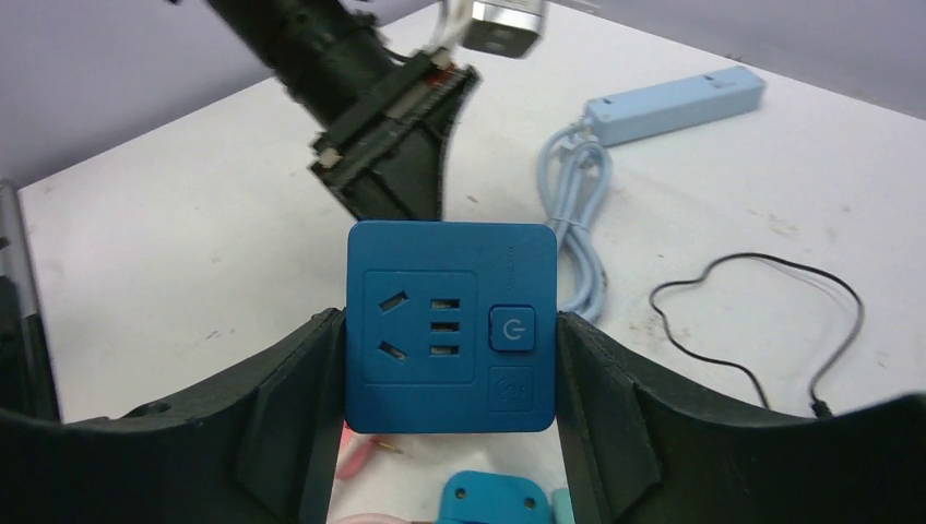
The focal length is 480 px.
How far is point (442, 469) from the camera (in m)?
0.275
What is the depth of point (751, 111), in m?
0.462
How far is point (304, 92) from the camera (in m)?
0.256
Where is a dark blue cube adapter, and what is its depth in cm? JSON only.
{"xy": [451, 281], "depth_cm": 12.9}
